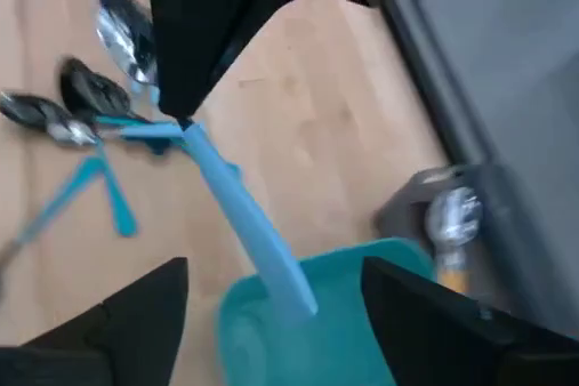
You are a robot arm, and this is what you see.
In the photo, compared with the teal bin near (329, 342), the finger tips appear higher.
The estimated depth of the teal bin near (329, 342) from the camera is 36.4 centimetres.
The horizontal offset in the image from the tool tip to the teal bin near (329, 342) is 7.9 centimetres to the right.
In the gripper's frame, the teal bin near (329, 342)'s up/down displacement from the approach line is 19.6 centimetres down.
